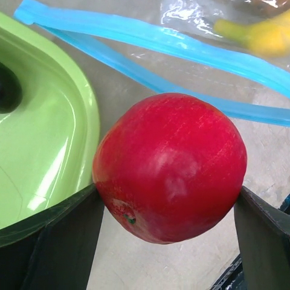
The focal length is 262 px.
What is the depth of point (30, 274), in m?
0.073
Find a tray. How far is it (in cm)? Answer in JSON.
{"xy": [1, 164], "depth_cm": 24.2}
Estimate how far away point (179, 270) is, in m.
0.297
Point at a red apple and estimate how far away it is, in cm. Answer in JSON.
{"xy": [169, 166], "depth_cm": 10.9}
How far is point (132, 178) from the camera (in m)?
0.111
